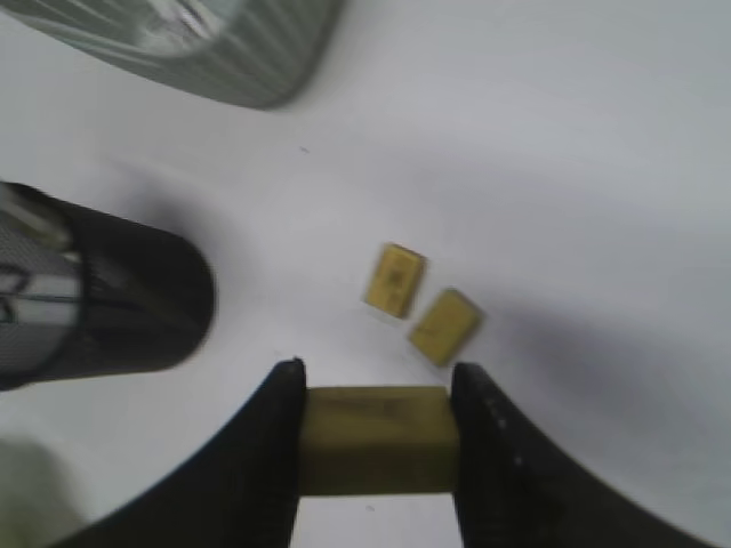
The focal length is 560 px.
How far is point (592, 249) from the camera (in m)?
0.261
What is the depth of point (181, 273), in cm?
29.2
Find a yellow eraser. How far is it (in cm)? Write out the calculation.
Position in the image: (378, 440)
Edge pixels: (301, 442), (457, 440)
Size in the image = √((457 − 301)² + (442 − 440)²) = 156 px
Physical size ≈ 2.8 cm
Depth = focal length × physical size / size in the image = 560 × 2.8 / 156 = 10.1 cm
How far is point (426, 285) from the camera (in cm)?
27.6
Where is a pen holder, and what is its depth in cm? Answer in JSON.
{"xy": [103, 301], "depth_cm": 22.9}
